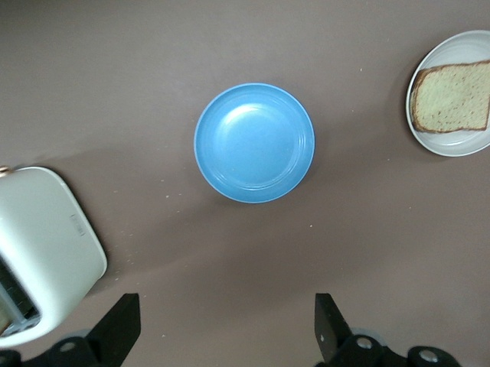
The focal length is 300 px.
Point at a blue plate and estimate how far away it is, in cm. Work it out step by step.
Pixel: (254, 138)
Edge pixels: (194, 143), (314, 143)
Apparent span = 314 - 194 = 120 px
True span ≈ 19.9 cm
Distance from the camera = focal length × true span / apparent span = 300 × 19.9 / 120 = 49.8 cm
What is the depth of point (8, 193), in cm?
39.3
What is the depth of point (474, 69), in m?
0.47
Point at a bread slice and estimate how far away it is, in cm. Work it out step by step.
Pixel: (449, 101)
Edge pixels: (449, 65), (452, 131)
Apparent span = √((452 - 449)² + (131 - 65)²) = 66 px
True span ≈ 10.7 cm
Distance from the camera = focal length × true span / apparent span = 300 × 10.7 / 66 = 48.6 cm
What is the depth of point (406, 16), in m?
0.47
